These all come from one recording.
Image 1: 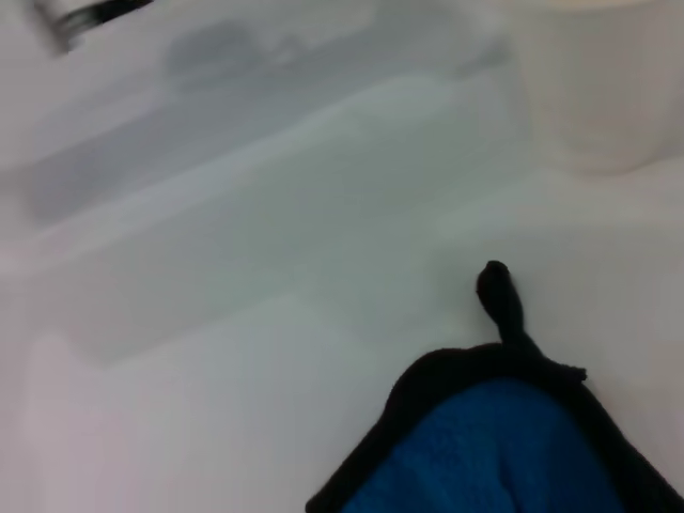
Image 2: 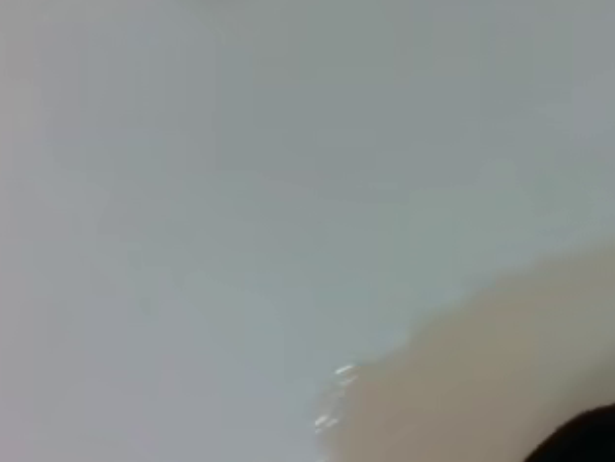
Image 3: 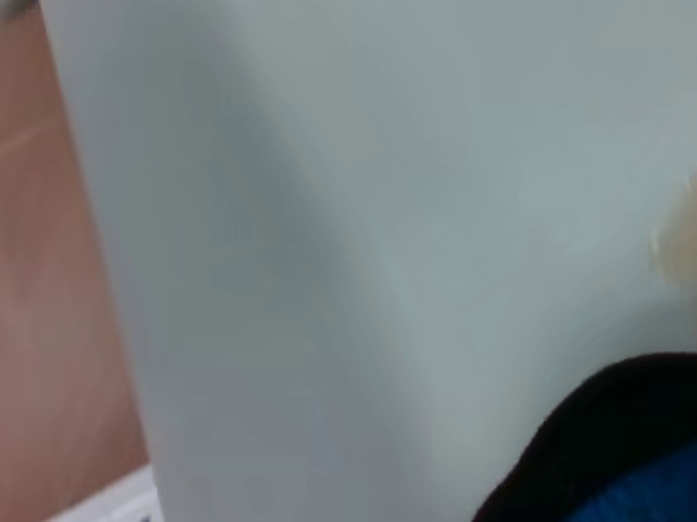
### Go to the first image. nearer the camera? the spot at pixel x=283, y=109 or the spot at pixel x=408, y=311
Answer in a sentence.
Between the spot at pixel x=283, y=109 and the spot at pixel x=408, y=311, the one that comes first in depth is the spot at pixel x=408, y=311.

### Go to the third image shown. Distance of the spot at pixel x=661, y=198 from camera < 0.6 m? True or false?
True.

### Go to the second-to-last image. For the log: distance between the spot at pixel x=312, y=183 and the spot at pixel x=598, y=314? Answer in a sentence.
The distance from the spot at pixel x=312, y=183 to the spot at pixel x=598, y=314 is 0.068 m.

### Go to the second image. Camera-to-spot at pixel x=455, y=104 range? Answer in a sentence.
From the lens, the spot at pixel x=455, y=104 is about 0.243 m away.

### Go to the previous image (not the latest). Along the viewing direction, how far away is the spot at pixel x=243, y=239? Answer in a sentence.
The z-distance from the camera to the spot at pixel x=243, y=239 is 0.260 m.

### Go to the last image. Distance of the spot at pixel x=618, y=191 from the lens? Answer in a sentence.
The estimated depth of the spot at pixel x=618, y=191 from the camera is 0.241 m.

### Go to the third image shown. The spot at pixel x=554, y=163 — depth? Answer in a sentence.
The spot at pixel x=554, y=163 has a depth from the camera of 0.250 m.

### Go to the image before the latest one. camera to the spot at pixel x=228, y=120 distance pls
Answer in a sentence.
From where the picture was taken, the spot at pixel x=228, y=120 is about 0.267 m away.

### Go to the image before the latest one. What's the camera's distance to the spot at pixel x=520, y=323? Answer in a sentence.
Looking through the camera, the spot at pixel x=520, y=323 is about 0.231 m away.

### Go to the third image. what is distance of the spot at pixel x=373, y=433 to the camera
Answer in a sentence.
Relative to the camera, the spot at pixel x=373, y=433 sits at a depth of 0.278 m.

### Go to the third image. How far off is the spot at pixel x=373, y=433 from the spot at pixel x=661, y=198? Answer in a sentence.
The segment joining the spot at pixel x=661, y=198 and the spot at pixel x=373, y=433 has a length of 0.090 m.

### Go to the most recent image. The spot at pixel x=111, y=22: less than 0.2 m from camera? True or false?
False.

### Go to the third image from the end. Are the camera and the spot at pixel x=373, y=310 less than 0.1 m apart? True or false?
False.

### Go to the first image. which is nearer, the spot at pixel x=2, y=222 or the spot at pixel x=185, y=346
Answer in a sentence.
Depth-wise, of the spot at pixel x=2, y=222 and the spot at pixel x=185, y=346, the nearer is the spot at pixel x=185, y=346.

